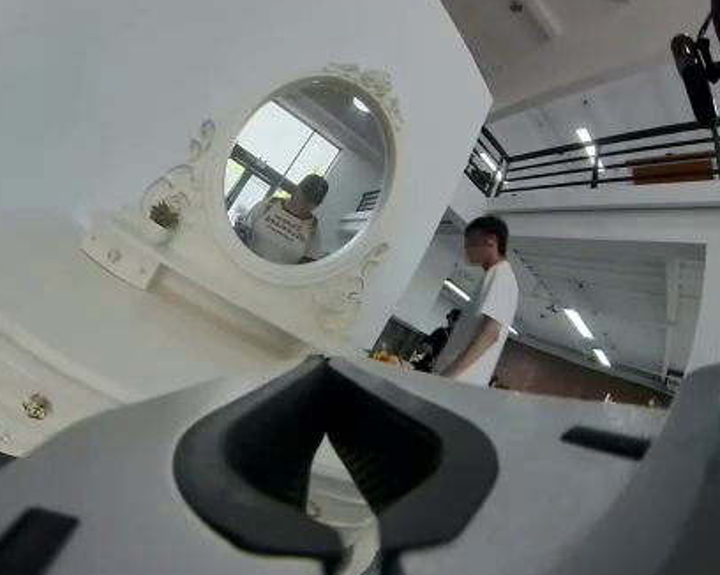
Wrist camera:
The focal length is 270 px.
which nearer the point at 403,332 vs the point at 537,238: point at 537,238
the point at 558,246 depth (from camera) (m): 2.49
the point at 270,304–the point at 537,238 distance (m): 2.88
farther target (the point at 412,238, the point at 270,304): point at 412,238
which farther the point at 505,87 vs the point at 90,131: point at 505,87
